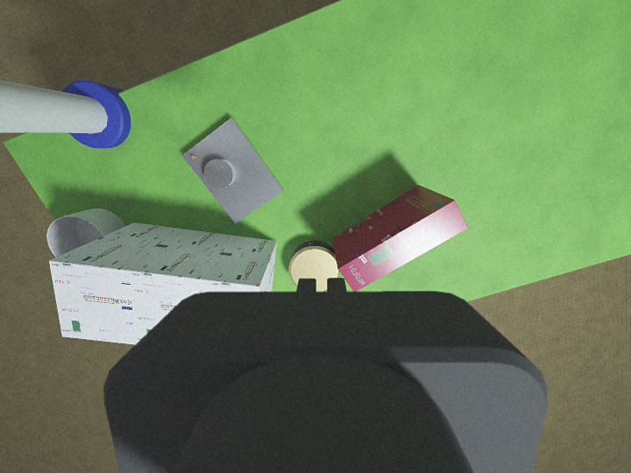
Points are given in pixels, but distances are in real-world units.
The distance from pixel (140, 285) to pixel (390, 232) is 30.7 cm.
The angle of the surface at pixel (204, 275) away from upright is 1 deg.
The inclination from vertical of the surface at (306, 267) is 90 deg.
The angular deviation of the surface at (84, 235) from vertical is 90 deg.
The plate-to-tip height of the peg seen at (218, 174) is 1.6 cm.
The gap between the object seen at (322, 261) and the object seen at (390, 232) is 0.7 cm.
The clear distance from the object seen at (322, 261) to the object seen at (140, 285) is 2.6 cm.
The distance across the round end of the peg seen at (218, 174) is 4.2 cm.
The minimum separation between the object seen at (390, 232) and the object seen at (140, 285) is 9.4 cm.
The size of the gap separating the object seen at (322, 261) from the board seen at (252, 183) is 9.1 cm.
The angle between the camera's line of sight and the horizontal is 71 deg.
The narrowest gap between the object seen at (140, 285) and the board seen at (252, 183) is 2.6 cm.
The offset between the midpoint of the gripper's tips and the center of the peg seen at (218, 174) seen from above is 14.8 cm.
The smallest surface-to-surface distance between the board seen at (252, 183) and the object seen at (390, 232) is 11.3 cm.
